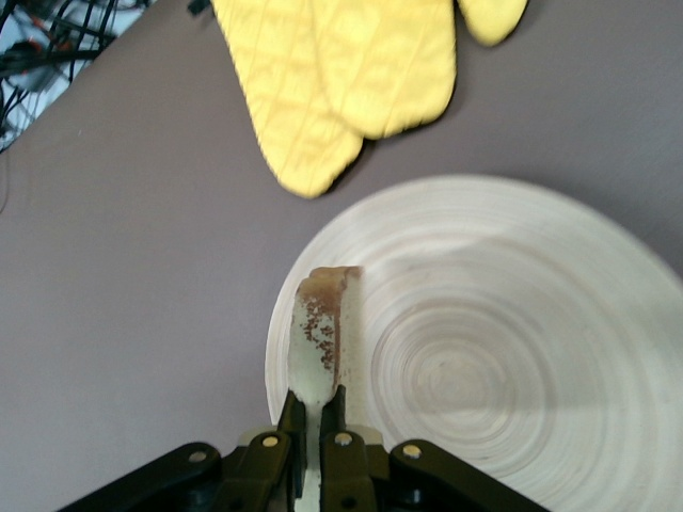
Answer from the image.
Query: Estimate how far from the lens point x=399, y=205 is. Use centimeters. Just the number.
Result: 28.7
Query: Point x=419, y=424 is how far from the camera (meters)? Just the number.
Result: 0.313
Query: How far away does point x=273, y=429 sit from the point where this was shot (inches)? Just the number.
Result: 5.0
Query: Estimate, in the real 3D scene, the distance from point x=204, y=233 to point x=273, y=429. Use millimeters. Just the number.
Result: 340
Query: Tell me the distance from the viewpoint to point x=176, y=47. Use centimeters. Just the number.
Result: 44.2
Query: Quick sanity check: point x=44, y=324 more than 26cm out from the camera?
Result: Yes.
